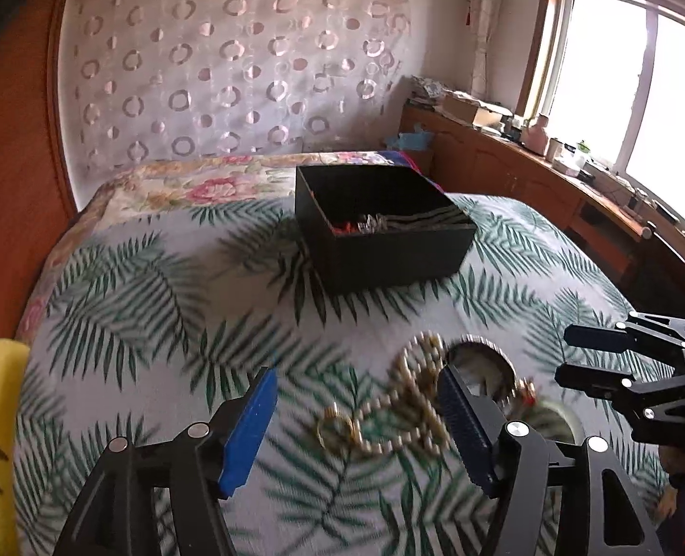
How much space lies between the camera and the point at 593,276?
304 mm

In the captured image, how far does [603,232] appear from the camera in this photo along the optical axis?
34.29 inches

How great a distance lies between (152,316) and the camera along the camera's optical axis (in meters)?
0.188

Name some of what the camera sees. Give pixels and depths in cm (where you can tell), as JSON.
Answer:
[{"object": "gold bead chain", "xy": [427, 411]}, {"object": "lace cover", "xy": [233, 64]}, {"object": "wooden cabinet", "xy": [527, 170], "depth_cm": 119.4}, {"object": "gold ring", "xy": [335, 427]}, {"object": "black box", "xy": [383, 237], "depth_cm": 19.9}, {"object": "silver bangle", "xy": [484, 362]}]

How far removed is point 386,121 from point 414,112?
0.231 metres

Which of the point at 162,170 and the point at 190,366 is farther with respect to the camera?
the point at 162,170

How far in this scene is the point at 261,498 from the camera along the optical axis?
11.2 centimetres

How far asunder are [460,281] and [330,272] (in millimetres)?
127

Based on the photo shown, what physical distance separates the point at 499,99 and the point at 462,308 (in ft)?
7.022

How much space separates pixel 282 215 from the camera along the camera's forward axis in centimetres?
30.8

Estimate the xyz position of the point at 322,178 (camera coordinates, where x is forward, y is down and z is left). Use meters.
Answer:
(0.282, -0.099, 0.020)

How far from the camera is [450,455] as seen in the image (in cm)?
13.8

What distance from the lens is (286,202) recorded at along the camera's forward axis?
329 millimetres

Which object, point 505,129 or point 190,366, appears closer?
point 190,366

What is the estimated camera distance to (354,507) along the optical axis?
0.114m

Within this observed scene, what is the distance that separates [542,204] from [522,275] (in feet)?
3.999

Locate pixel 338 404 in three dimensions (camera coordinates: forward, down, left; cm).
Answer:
(15.9, 7.3, 0.3)

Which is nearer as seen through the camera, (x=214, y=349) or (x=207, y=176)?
(x=214, y=349)
